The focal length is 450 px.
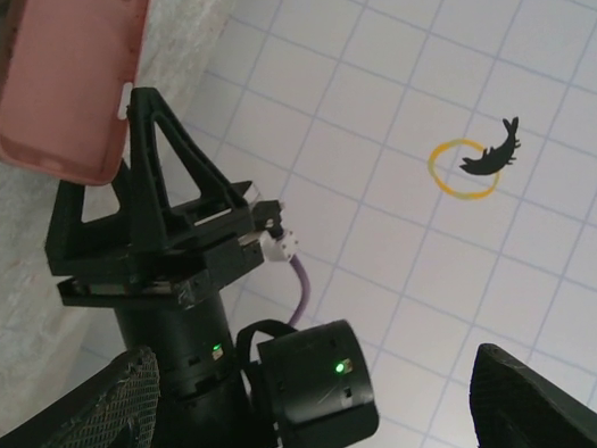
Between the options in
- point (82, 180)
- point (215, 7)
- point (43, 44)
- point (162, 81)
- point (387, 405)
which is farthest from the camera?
point (387, 405)

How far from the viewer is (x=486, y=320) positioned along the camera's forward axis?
1.611 feet

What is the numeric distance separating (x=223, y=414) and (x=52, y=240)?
127mm

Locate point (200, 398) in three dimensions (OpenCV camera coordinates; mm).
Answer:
(-48, 86, 221)

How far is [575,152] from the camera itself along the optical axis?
49.1cm

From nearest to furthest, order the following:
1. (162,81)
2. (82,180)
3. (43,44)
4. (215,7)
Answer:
(43,44) < (82,180) < (162,81) < (215,7)

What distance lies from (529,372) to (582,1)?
1.902 feet

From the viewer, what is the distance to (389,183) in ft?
1.647

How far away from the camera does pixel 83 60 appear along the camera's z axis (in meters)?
0.226

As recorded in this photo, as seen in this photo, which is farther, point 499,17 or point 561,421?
point 499,17

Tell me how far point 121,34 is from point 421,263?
1.231 ft

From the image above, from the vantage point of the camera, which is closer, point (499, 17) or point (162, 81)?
point (162, 81)

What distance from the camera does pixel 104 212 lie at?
1.222 ft

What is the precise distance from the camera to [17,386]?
1.171ft

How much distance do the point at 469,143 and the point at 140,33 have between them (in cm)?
37.3

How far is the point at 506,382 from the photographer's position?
79mm

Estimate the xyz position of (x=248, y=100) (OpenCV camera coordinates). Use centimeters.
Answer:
(-5.7, -14.2, 51.3)

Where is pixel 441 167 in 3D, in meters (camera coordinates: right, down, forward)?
(0.162, -0.064, 0.499)

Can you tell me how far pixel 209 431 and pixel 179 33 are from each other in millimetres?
301

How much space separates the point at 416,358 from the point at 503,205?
7.77 inches

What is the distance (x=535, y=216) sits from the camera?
492 millimetres

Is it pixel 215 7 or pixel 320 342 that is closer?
pixel 320 342

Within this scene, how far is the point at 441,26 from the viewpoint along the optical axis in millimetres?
504
